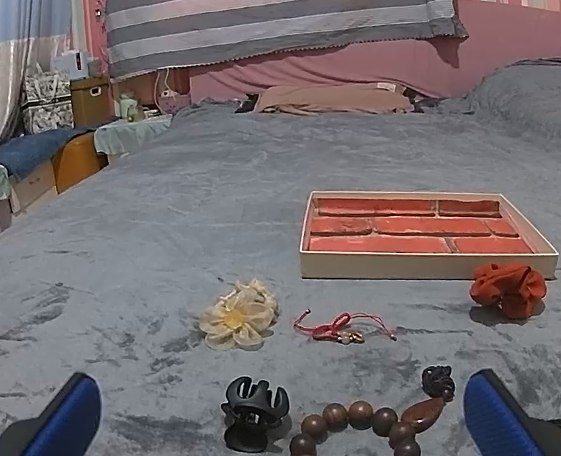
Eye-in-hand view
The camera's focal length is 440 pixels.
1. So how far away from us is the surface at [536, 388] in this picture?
32.0 cm.
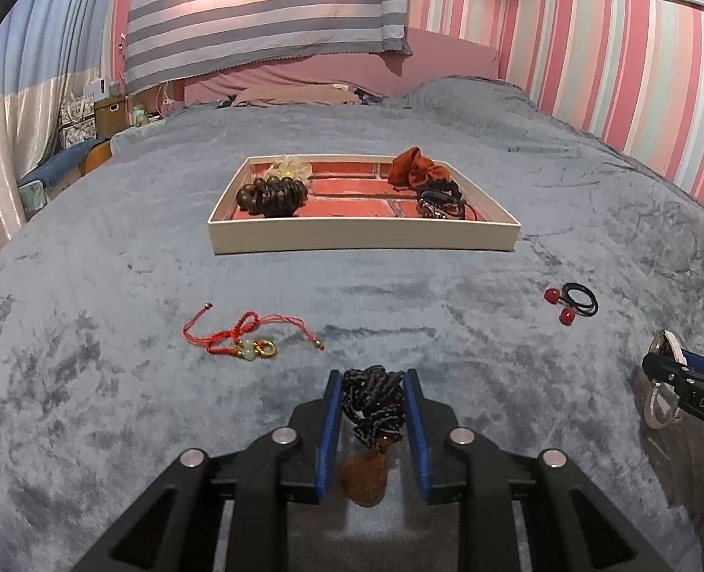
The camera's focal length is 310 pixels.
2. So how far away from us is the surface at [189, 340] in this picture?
19.4 cm.
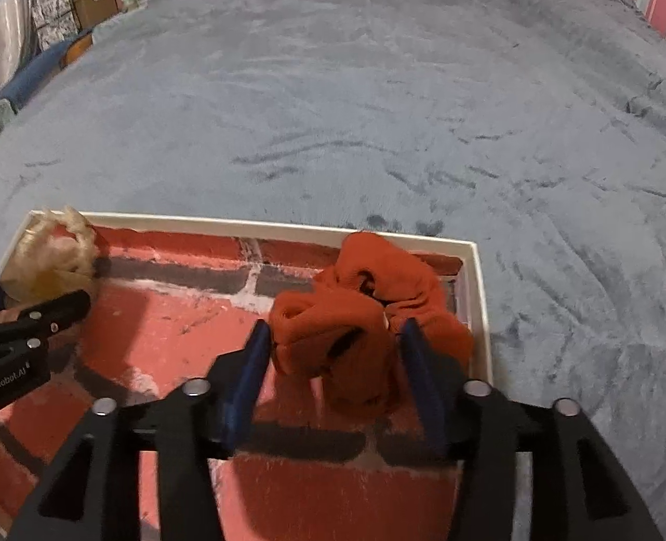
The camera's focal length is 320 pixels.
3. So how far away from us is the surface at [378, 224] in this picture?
19.9 cm.
